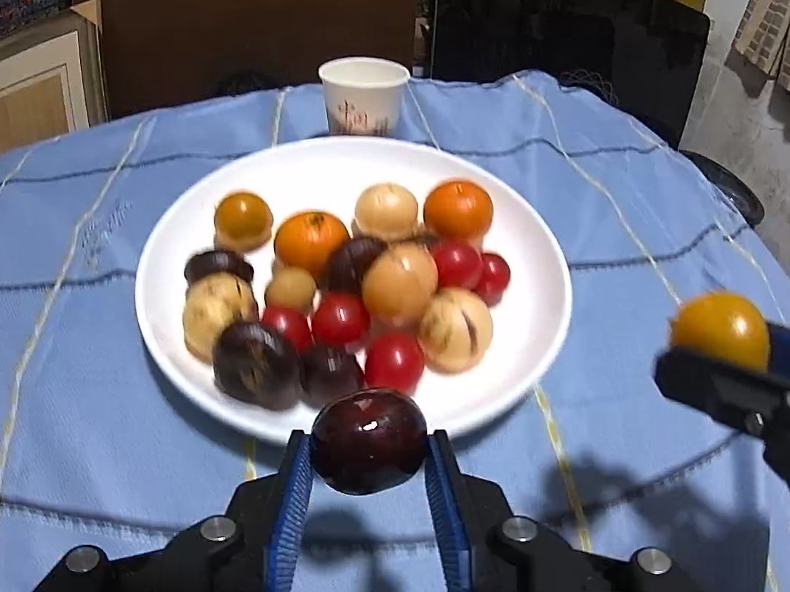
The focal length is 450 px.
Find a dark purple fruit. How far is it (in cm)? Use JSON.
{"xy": [371, 434], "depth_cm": 10.7}
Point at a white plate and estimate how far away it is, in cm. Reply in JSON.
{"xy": [322, 172], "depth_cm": 33.3}
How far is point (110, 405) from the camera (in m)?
0.221
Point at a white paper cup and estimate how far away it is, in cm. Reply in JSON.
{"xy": [363, 89], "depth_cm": 30.7}
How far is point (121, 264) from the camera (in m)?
0.288
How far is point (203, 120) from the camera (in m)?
0.423
